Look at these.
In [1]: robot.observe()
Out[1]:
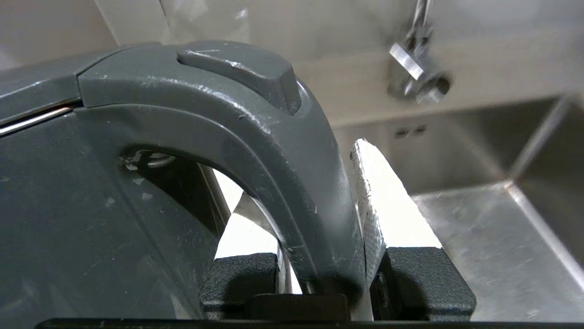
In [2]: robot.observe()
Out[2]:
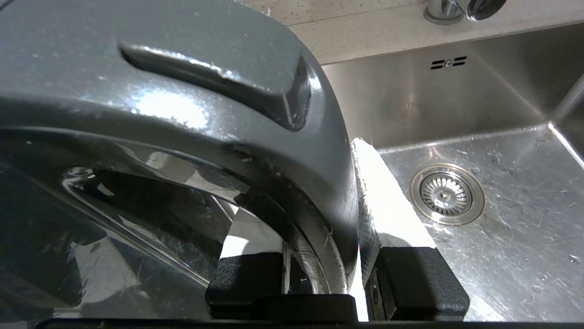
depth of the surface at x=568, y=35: 37.8 centimetres
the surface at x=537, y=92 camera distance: 45.3 centimetres
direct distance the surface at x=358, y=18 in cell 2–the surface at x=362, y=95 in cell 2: 10.4 centimetres
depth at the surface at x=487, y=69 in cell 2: 41.0 centimetres
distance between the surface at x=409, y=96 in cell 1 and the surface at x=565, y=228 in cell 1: 34.5 centimetres
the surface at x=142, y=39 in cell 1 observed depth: 39.9 centimetres
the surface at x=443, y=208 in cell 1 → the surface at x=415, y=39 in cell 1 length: 33.5 centimetres
